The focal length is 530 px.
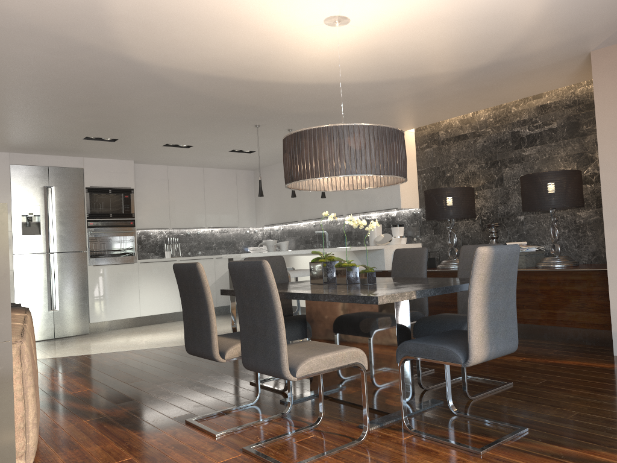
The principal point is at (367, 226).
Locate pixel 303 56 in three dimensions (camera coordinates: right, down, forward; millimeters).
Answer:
(-492, -1320, 4121)

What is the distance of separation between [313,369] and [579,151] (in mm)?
4112

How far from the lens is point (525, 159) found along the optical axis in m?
5.94

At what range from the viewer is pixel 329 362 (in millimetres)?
2580

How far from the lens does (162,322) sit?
321 inches

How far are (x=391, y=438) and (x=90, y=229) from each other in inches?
251

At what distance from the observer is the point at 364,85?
495 centimetres

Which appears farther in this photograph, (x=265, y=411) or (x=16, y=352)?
(x=265, y=411)

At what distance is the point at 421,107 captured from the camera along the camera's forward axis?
585 cm

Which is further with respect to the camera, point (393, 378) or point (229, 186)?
point (229, 186)

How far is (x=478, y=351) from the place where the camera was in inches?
98.9

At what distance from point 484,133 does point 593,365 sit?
10.5ft

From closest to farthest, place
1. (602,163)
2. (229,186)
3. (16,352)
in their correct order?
(16,352) < (602,163) < (229,186)

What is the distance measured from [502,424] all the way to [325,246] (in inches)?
238

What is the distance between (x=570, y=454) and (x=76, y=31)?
148 inches

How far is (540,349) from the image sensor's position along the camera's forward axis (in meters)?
4.70

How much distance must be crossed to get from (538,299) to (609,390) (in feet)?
5.80

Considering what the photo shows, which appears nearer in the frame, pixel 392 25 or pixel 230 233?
pixel 392 25

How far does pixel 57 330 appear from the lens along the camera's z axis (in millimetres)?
7172

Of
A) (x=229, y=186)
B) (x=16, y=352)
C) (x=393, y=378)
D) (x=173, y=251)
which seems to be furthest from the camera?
(x=229, y=186)

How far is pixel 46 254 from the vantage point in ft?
23.5

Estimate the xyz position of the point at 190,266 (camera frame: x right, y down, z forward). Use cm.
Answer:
(-99, 23, 299)

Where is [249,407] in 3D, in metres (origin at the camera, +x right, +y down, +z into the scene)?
(-0.76, 1.18, 3.45)
